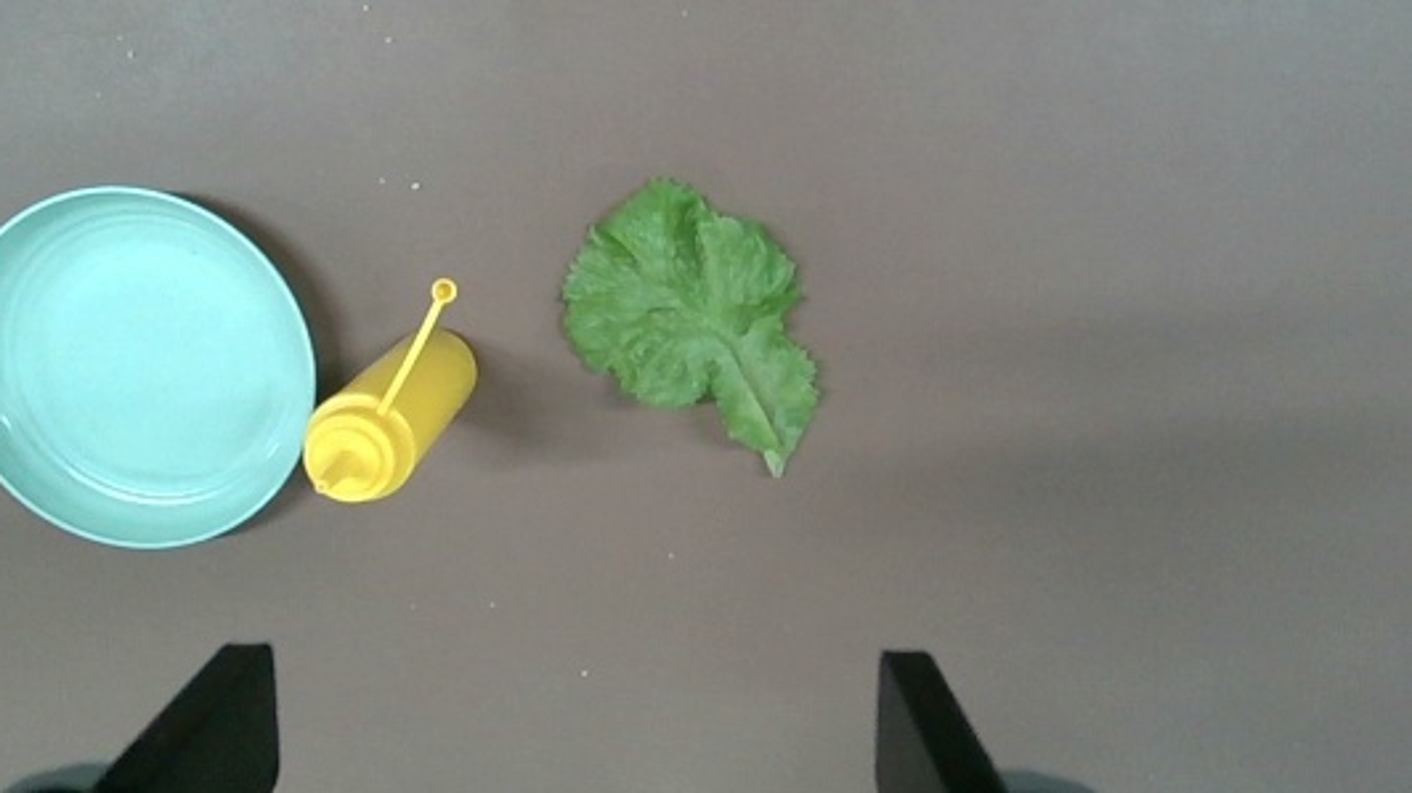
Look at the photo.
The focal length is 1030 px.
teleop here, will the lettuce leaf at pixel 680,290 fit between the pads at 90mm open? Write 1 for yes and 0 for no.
0
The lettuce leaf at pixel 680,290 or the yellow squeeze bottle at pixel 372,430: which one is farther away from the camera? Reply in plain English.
The more distant is the lettuce leaf.
